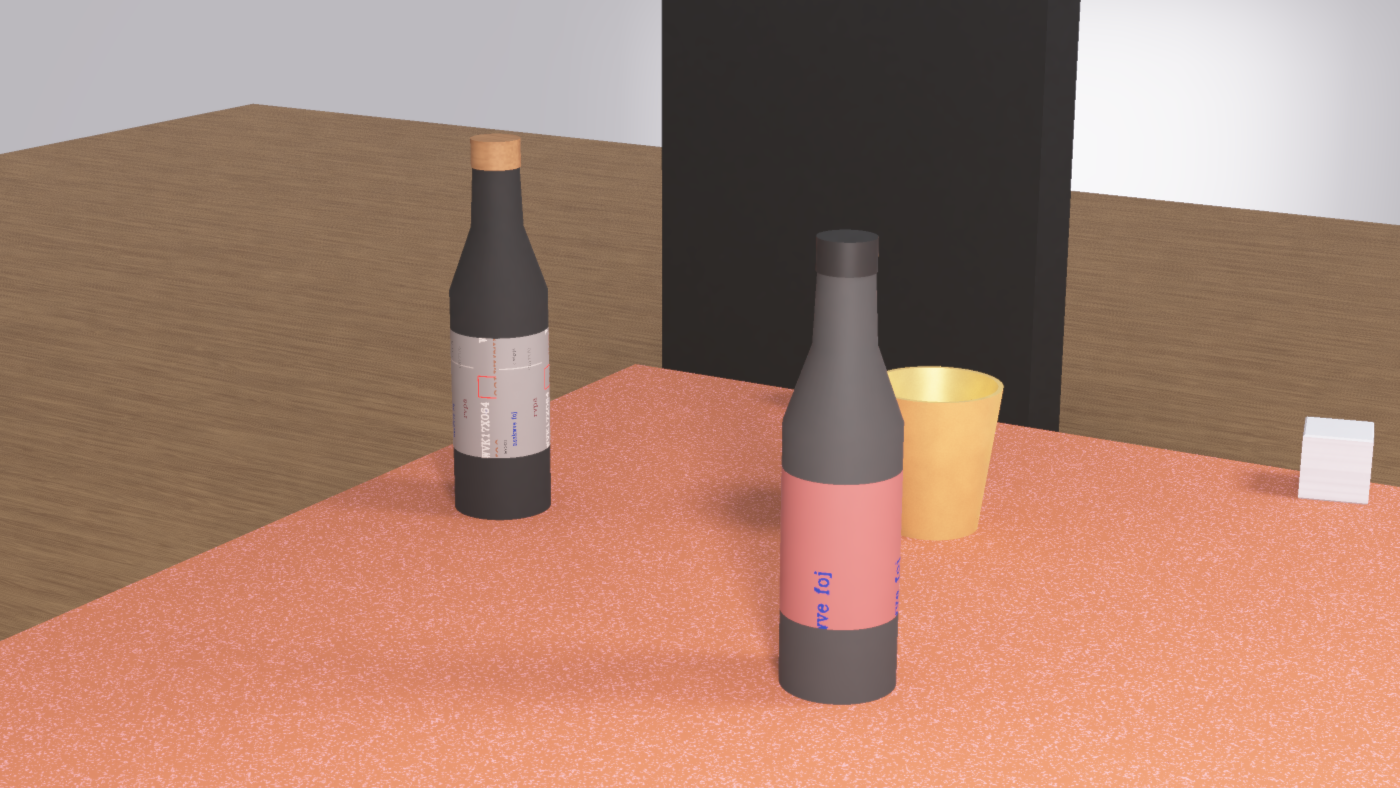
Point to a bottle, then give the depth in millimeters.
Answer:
[499, 348], 1347 millimeters

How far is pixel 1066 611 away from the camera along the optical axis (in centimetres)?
123.7

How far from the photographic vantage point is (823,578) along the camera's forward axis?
1.099 meters

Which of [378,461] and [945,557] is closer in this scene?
[945,557]

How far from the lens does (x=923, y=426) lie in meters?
1.317

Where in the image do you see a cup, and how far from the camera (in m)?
(945,447), 1.321 m

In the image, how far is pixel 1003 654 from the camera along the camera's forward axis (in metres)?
1.179

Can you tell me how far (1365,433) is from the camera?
55.65 inches

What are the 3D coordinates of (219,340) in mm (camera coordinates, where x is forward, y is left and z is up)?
(4535, 969, 108)

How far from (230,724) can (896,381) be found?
0.481 metres

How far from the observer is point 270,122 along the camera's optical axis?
710.1 centimetres

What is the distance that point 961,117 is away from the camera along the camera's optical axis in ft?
12.116

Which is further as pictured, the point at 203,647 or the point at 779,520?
the point at 779,520

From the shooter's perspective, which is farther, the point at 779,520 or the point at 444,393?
the point at 444,393

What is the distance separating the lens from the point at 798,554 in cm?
110.4

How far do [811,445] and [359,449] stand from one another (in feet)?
9.297

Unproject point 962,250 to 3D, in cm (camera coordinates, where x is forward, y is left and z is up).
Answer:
(375.0, -43.8, 23.9)

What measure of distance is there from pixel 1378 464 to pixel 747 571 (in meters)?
2.731
